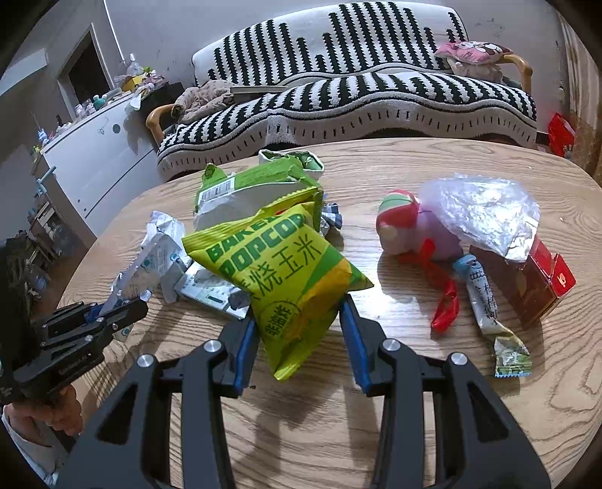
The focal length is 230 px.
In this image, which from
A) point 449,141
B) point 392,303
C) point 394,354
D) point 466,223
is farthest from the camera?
point 449,141

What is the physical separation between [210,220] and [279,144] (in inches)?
24.13

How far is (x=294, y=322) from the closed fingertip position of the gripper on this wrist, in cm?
2.3

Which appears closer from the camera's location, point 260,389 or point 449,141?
point 260,389

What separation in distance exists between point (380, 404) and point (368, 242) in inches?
5.25

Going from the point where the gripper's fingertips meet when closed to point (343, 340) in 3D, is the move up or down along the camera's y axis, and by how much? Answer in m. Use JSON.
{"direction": "down", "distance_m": 0.027}

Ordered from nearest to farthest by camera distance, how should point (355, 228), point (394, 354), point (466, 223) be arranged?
1. point (394, 354)
2. point (466, 223)
3. point (355, 228)

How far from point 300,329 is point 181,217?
0.303 metres

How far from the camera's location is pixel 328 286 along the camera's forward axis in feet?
0.373

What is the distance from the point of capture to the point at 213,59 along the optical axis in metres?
0.932

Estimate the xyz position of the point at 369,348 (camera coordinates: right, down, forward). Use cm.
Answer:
(2.6, 3.9, 8.0)

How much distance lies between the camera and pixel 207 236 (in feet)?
0.363

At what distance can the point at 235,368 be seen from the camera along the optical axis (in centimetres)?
7.2

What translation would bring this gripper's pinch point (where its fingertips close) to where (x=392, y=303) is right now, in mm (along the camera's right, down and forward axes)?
(64, 4, 24)

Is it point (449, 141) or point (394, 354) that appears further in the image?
point (449, 141)

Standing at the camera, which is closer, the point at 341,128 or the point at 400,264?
the point at 400,264

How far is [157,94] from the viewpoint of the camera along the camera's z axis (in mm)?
978

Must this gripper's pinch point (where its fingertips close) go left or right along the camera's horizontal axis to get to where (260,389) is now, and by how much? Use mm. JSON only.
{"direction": "left", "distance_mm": 29}

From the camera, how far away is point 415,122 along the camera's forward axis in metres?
0.578

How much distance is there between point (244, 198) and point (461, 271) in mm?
169

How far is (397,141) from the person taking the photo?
320 millimetres

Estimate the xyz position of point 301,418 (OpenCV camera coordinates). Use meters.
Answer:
(-0.001, 0.106, 0.115)

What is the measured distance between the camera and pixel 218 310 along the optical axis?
0.176m

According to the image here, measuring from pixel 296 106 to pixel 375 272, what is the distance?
66.5 cm

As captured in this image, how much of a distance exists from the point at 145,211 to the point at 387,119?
0.700 meters

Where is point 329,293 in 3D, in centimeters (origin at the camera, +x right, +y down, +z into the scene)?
(1.4, 2.4, 11.4)

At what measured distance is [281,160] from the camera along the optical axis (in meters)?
0.183
